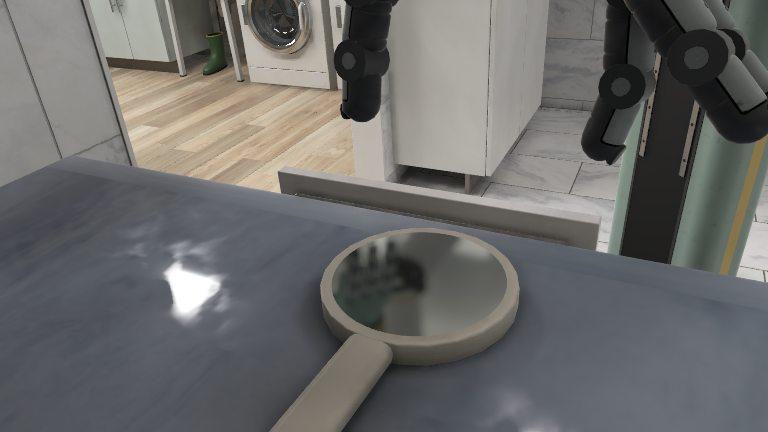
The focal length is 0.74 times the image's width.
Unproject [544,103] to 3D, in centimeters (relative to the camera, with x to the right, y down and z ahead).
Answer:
(84.6, -59.3, 301.7)

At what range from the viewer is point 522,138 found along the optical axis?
2.672 meters

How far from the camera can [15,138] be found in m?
0.919

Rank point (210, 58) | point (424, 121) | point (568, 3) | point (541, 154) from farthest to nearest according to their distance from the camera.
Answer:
1. point (210, 58)
2. point (568, 3)
3. point (541, 154)
4. point (424, 121)

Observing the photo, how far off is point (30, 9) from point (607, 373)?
1012 mm

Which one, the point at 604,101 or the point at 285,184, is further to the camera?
the point at 285,184

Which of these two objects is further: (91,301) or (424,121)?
(424,121)

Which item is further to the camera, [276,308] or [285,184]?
[285,184]

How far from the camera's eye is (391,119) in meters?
2.202

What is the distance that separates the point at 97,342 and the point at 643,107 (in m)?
0.933

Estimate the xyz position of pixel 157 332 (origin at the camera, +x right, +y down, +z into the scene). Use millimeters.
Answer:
(-112, 58, 283)

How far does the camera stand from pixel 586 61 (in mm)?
2828

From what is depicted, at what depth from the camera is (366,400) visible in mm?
237

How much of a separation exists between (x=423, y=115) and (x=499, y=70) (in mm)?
319

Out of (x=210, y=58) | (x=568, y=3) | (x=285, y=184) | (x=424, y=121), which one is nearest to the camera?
(x=285, y=184)

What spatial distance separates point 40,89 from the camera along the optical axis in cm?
94.3

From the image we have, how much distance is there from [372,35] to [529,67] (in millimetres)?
2315

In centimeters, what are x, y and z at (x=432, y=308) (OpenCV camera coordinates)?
(2.3, 4.3, 26.7)

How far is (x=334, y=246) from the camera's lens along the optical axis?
34.3 centimetres

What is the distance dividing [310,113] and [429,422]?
302.7cm

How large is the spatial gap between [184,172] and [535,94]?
5.352 feet

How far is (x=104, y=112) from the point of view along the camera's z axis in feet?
3.474

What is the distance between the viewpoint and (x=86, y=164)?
47.6 cm
